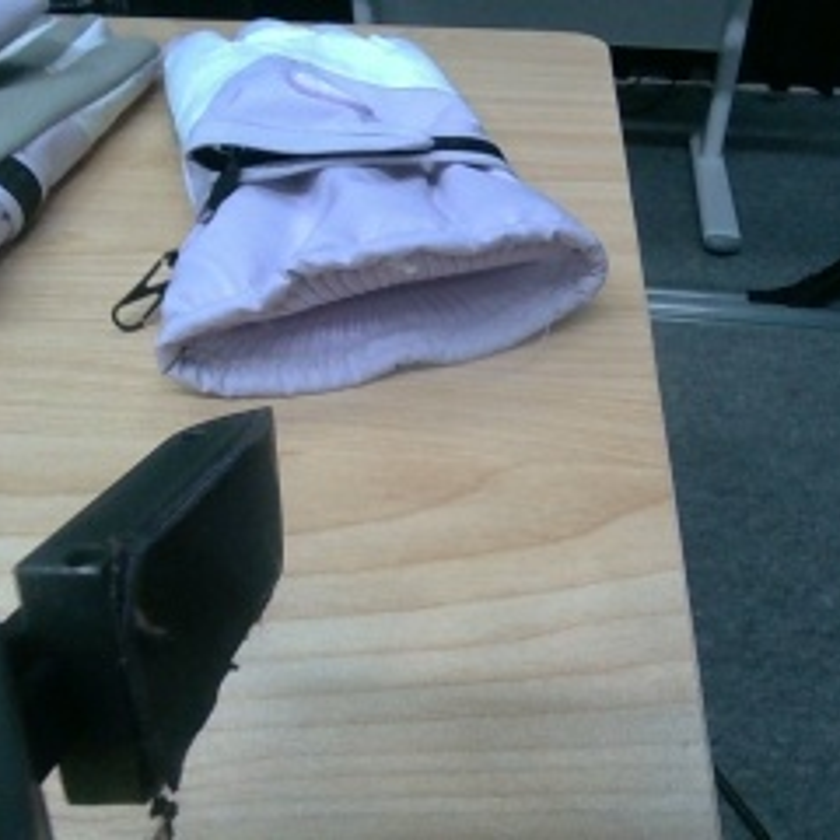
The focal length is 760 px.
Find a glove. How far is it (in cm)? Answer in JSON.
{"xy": [376, 253], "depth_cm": 18.1}
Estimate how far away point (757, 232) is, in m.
1.503
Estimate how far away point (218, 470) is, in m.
0.078
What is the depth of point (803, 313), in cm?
128.3
